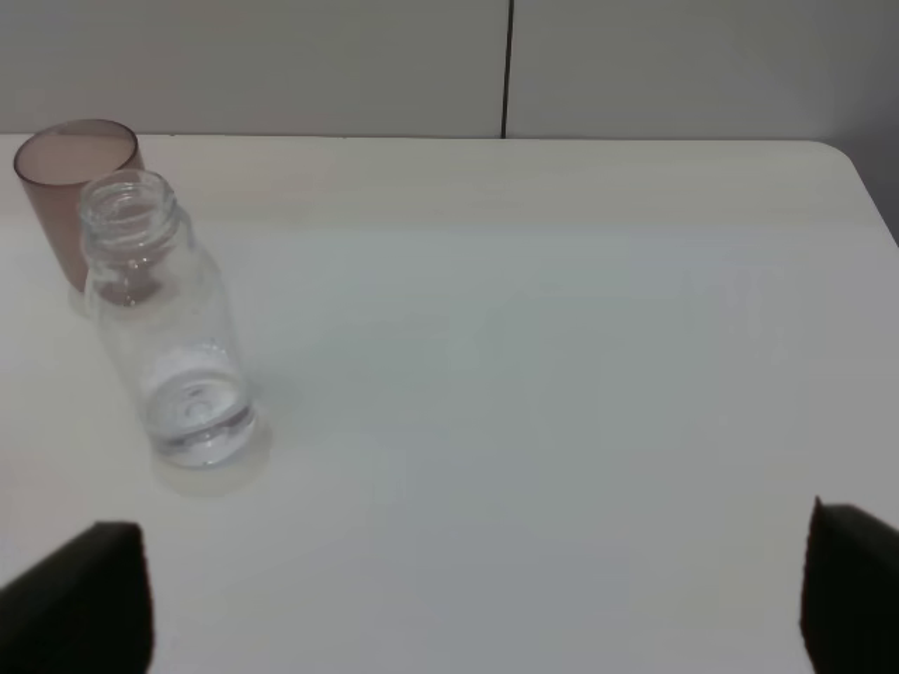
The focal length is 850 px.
Compared with the bottle at pixel x=155, y=291, does the amber cup have more room between it and the photo's bottom edge?

yes

If the photo is cropped starting at the lower edge, would the amber cup be removed before the bottle at pixel x=155, y=291?

no

